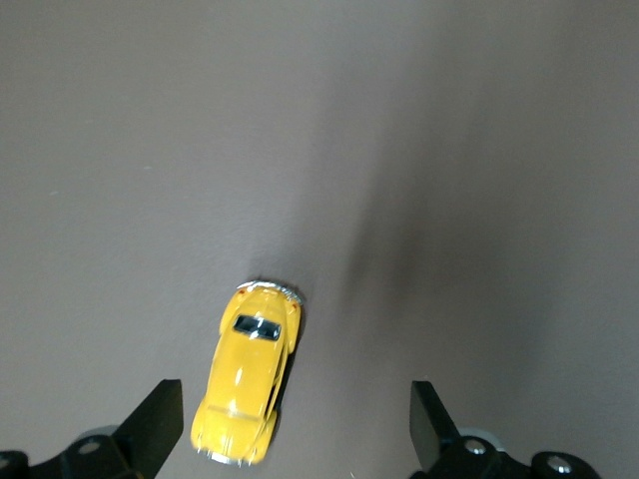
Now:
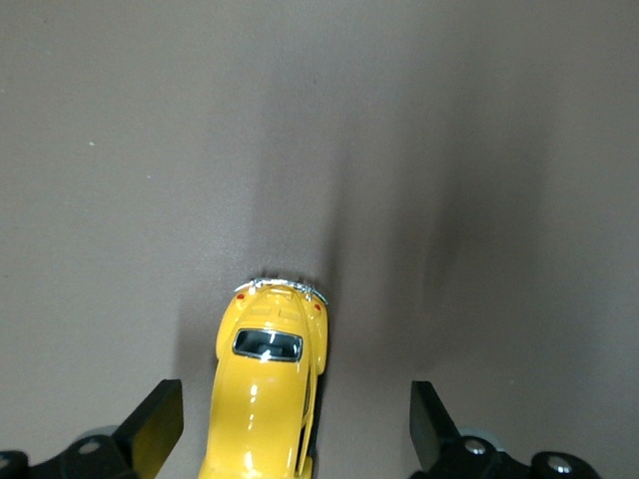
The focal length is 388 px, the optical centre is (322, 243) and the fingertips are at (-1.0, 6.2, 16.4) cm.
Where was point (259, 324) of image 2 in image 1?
[252, 313]
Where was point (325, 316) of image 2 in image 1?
[299, 313]
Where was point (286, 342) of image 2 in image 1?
[269, 327]
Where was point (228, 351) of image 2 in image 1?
[229, 329]
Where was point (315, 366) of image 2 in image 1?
[287, 347]
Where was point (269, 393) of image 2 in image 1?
[253, 360]
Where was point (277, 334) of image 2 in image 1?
[263, 321]
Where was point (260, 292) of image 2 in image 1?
[255, 291]
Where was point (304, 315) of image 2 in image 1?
[284, 311]
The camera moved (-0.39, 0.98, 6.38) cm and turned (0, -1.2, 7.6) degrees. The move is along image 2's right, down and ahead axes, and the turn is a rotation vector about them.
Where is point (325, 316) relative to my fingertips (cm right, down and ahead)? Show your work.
In image 1: (299, 313)
Lens distortion: small
Corrected for the turn = (299, 313) rotated by (0, 1.2, -7.6) degrees = (317, 315)
Shift in x = 317 − 325 = -8 px, too small to triangulate
Estimated depth ≈ 16.5 cm
Right of the camera = (x − centre x) × depth ÷ focal length = (325 − 322) × 16.5 ÷ 388 = 0.1 cm
Down from the camera = (y − centre y) × depth ÷ focal length = (316 − 243) × 16.5 ÷ 388 = 3.1 cm
Offset = (right, down, depth) − fingertips = (0.1, 3.1, 16.5) − (-1.0, 6.2, 16.4) = (1.1, -3.1, 0.1) cm
Would the fingertips close on that exact spot? no
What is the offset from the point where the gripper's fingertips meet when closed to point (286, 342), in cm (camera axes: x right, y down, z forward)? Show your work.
In image 1: (269, 327)
Lens distortion: small
Corrected for the turn = (269, 327) rotated by (0, 1.2, -7.6) degrees = (289, 333)
Shift in y = 333 − 342 = -9 px, too small to triangulate
Estimated depth ≈ 14.6 cm
Right of the camera = (x − centre x) × depth ÷ focal length = (286 − 322) × 14.6 ÷ 388 = -1.4 cm
Down from the camera = (y − centre y) × depth ÷ focal length = (342 − 243) × 14.6 ÷ 388 = 3.7 cm
Offset = (right, down, depth) − fingertips = (-1.4, 3.7, 14.6) − (-1.0, 6.2, 16.4) = (-0.4, -2.5, -1.8) cm
Would the fingertips close on that exact spot? no
